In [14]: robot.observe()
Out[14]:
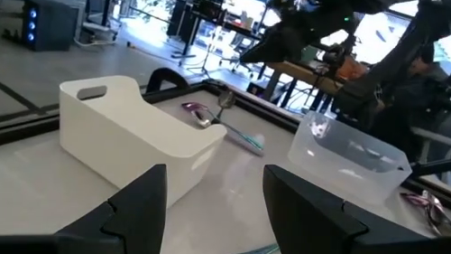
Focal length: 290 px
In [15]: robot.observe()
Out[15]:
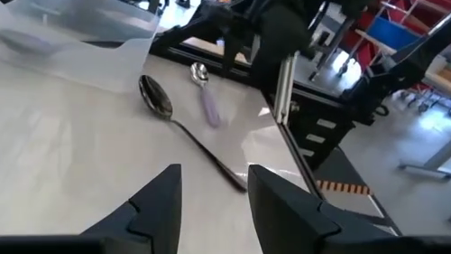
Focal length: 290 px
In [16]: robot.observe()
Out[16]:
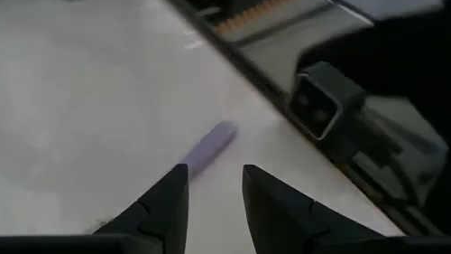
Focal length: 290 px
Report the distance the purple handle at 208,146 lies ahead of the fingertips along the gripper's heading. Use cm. 12.5 cm
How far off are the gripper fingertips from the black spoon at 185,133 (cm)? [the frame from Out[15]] 27.9 cm
